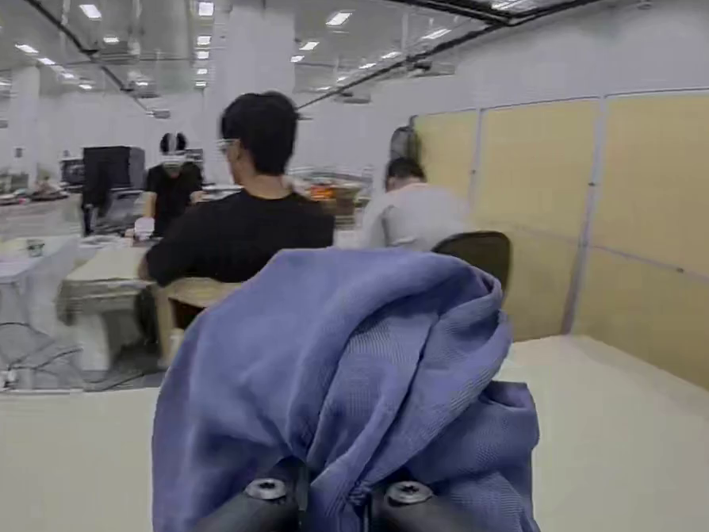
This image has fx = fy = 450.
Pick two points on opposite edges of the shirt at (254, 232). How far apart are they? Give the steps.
Actual size: about 53.2 cm
Opposite edges: (147, 264), (329, 210)
Size in the image = sqrt((329 - 147)^2 + (264 - 210)^2) = 190 px
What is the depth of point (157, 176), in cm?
304.8
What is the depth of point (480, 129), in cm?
261.6
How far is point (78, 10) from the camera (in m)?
5.84
